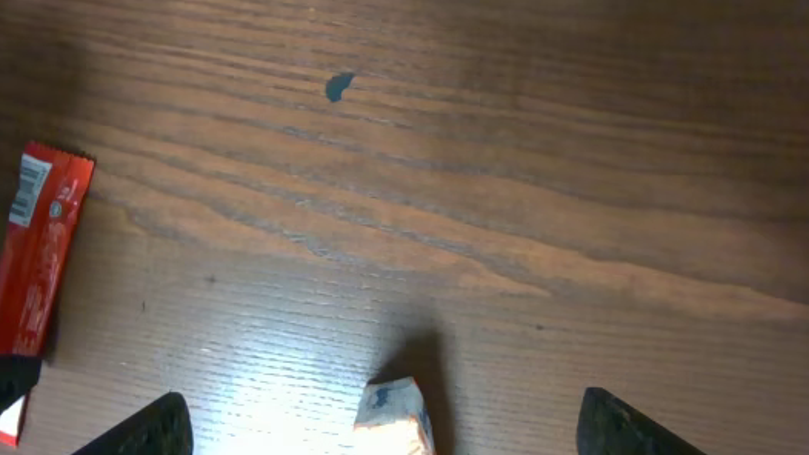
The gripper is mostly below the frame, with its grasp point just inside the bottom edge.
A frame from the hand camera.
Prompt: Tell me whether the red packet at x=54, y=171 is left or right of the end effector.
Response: left

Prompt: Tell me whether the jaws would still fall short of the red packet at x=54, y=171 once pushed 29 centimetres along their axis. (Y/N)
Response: N

